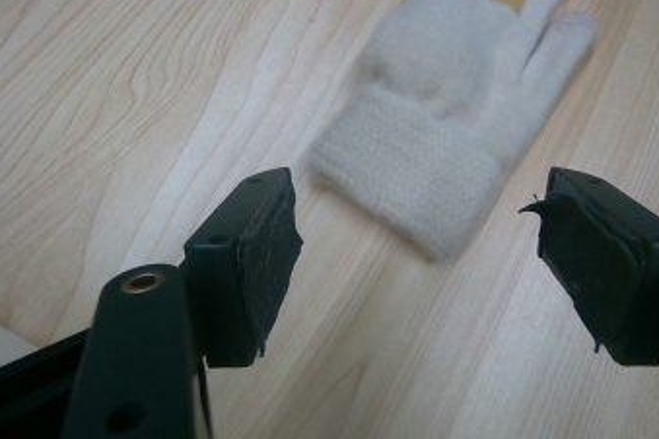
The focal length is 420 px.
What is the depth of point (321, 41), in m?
0.218
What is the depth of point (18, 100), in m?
0.189
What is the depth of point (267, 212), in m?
0.087
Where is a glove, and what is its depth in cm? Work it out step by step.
Location: (420, 146)
Edges: (371, 37), (534, 137)
Size in the image = sqrt((534 - 371)^2 + (137 - 37)^2) = 191 px
Physical size: about 9.0 cm
Distance from the camera = focal length * physical size / size in the image = 420 * 9.0 / 191 = 19.8 cm
